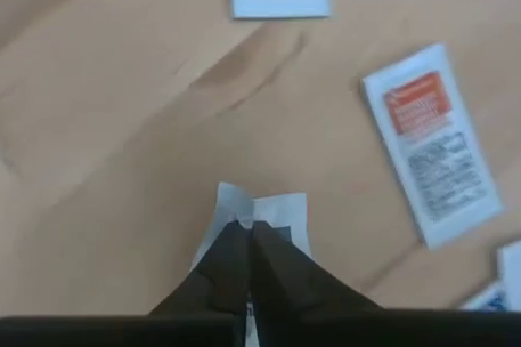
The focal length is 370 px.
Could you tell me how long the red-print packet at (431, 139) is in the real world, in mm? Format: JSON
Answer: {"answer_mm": 63}
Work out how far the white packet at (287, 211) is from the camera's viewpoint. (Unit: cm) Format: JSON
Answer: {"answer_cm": 11.9}
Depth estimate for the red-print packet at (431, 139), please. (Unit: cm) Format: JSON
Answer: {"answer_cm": 12.3}
